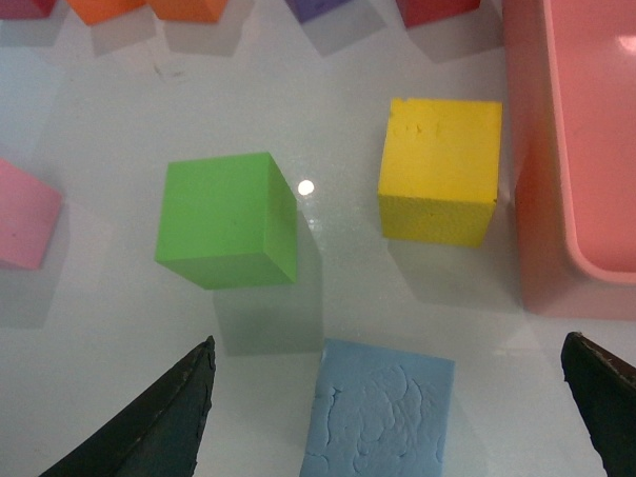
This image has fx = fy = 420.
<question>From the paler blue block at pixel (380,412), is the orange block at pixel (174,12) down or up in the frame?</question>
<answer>Up</answer>
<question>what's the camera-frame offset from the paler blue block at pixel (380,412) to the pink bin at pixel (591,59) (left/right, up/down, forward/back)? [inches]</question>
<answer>Right by 6.4 in, up by 8.2 in, forward by 4.6 in</answer>
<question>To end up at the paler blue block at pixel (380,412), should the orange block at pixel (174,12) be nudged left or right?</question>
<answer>Right</answer>
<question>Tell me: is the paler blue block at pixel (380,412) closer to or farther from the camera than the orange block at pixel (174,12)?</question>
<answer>Closer</answer>
